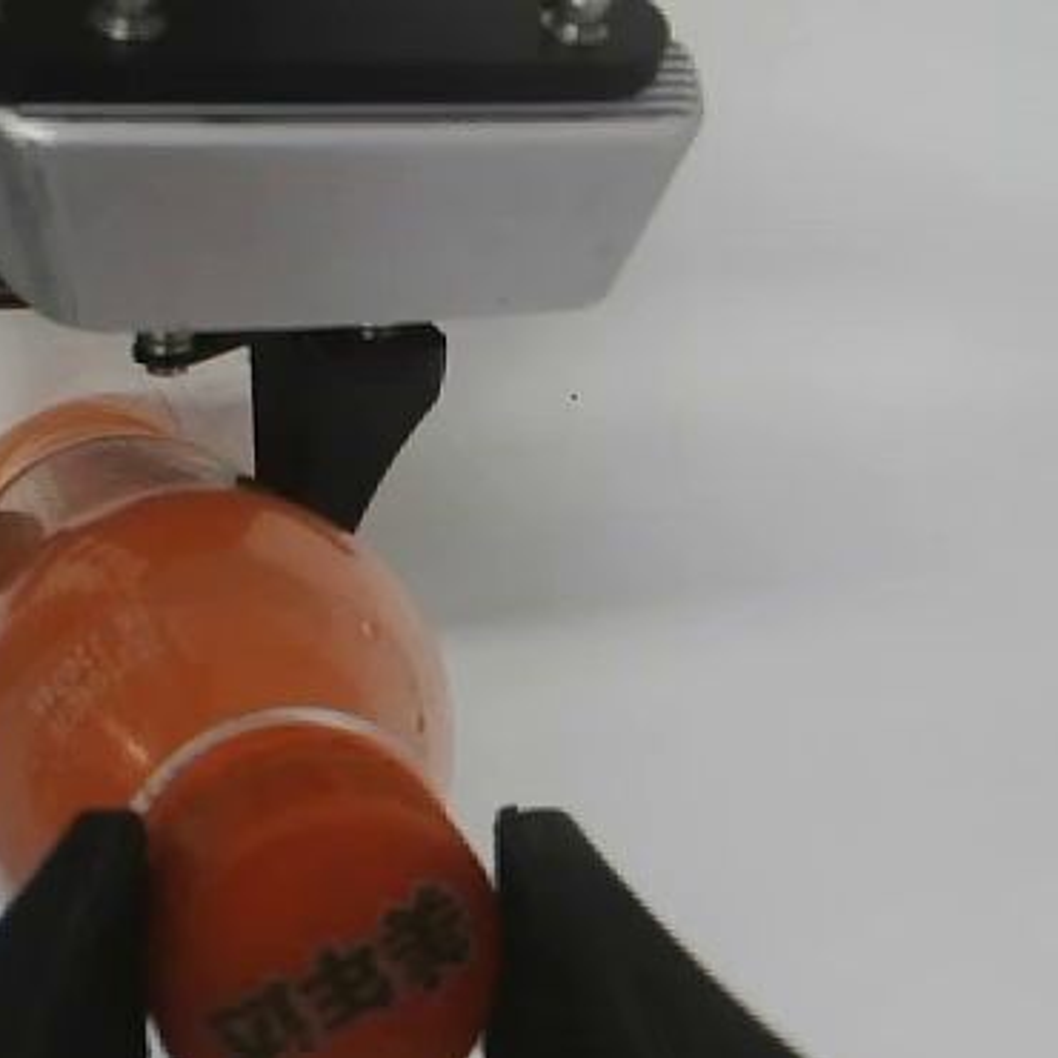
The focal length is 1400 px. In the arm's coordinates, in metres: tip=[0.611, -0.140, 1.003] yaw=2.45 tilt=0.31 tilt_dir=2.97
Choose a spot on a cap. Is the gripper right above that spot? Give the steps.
Cap: pixel (324, 965)
Spot straight below the gripper: (324, 928)
Gap right in the picture: about -0.003 m
Gap up in the picture: about 0.003 m
Picture right, in the arm's axes = (cos(yaw), sin(yaw)) = (cos(2.45), sin(2.45)) = (-0.770, 0.638)
Picture up, in the arm's axes = (-sin(yaw), cos(yaw)) = (-0.638, -0.770)
Move = gap right * picture right + gap up * picture up = -0.003 * (-0.770, 0.638) + 0.003 * (-0.638, -0.770) = (0.000, -0.004) m
Target = tip + move = (0.611, -0.140) + (0.000, -0.004) = (0.611, -0.144) m
Distance to move = sqrt(0.000^2 + (-0.004)^2) = 0.004 m
Lined up (within 0.02 m)? 0.004 < 0.02, so yes
